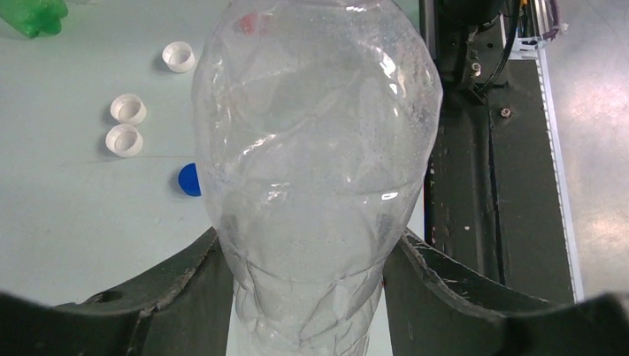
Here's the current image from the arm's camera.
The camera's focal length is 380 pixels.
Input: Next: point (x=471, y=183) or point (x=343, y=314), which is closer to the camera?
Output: Point (x=343, y=314).
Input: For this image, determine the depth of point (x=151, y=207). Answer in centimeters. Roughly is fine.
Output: 36 centimeters.
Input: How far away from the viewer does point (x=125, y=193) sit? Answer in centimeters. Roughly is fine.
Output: 36 centimeters.
